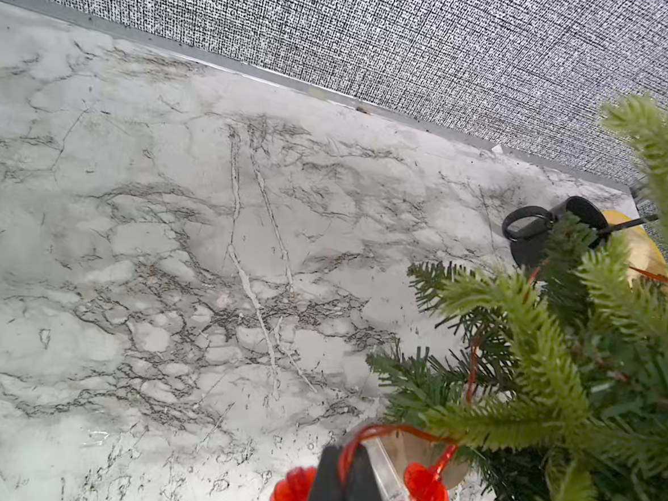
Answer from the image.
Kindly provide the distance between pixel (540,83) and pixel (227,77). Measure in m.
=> about 0.467 m
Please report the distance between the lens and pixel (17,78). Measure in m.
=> about 0.388 m
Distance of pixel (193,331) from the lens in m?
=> about 0.356 m
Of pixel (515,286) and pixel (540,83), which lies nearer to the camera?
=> pixel (515,286)
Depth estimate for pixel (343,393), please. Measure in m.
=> about 0.386 m
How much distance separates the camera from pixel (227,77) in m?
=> about 0.488 m
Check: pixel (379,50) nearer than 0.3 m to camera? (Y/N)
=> N
